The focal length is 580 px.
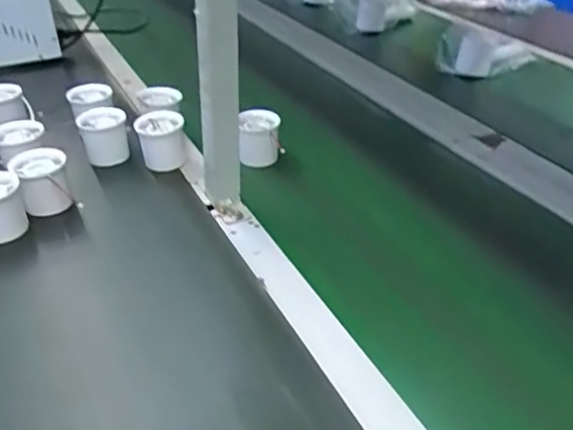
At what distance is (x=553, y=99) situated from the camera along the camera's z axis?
3.332 ft

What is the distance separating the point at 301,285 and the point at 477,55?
2.215ft

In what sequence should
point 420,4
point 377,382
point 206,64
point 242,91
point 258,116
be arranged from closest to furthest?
1. point 377,382
2. point 206,64
3. point 242,91
4. point 258,116
5. point 420,4

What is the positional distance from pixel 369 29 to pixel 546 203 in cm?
69.4

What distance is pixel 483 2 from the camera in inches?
56.23

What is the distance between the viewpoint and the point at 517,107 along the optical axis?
103.4 cm

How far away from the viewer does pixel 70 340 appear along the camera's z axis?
0.502m

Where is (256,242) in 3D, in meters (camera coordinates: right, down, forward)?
(-0.030, 0.028, 0.581)

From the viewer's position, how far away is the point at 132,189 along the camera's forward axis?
2.297 ft

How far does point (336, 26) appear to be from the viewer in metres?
1.323

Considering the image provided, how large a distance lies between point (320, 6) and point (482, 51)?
0.528m

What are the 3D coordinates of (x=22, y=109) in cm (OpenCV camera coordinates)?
(-34.9, -13.9, 76.2)

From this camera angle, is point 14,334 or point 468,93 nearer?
point 14,334

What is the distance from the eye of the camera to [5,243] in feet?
1.888

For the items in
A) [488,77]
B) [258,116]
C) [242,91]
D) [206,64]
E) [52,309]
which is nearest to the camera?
[52,309]

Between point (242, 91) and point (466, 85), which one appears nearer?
point (242, 91)

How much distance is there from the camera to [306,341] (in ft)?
1.608

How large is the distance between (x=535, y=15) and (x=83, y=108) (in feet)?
3.981

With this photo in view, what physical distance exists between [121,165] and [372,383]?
419 millimetres

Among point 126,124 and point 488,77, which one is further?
point 488,77

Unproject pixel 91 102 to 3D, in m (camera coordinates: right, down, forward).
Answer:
(-0.252, -0.145, 0.744)

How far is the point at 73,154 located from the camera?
69.2cm

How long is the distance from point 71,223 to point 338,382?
31.5 cm
